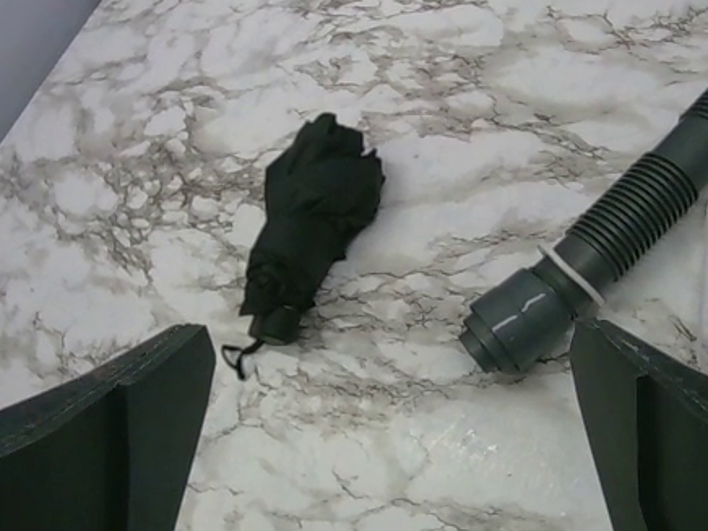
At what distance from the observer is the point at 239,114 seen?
66.0 centimetres

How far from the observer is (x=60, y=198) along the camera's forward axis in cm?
72.8

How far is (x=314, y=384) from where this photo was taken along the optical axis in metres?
0.481

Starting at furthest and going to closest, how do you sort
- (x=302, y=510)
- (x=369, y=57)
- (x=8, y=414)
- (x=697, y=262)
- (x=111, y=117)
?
(x=111, y=117), (x=369, y=57), (x=302, y=510), (x=697, y=262), (x=8, y=414)

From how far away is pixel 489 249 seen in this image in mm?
465

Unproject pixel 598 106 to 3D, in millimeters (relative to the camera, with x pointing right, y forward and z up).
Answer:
(190, 477, 124)

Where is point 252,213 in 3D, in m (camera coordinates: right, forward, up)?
(-0.091, 0.588, 0.047)

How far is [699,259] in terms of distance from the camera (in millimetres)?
393

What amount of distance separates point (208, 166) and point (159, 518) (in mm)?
552

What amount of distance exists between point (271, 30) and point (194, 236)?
0.256 metres

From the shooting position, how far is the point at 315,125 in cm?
50.2

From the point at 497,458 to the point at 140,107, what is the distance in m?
0.564

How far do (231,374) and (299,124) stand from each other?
0.245 metres

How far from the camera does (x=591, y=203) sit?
44.4 centimetres

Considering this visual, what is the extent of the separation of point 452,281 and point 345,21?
33.5 cm

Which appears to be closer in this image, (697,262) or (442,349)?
(697,262)

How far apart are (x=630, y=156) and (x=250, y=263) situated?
0.289 meters

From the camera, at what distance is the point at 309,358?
0.492m

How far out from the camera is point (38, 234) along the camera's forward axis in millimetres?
715

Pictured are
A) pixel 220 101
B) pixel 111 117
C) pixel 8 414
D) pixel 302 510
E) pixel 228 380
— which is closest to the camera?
pixel 8 414

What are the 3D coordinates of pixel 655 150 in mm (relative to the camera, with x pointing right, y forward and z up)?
(196, 395, 75)

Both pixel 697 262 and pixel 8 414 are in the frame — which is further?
pixel 697 262

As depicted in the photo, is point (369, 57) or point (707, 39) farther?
point (369, 57)
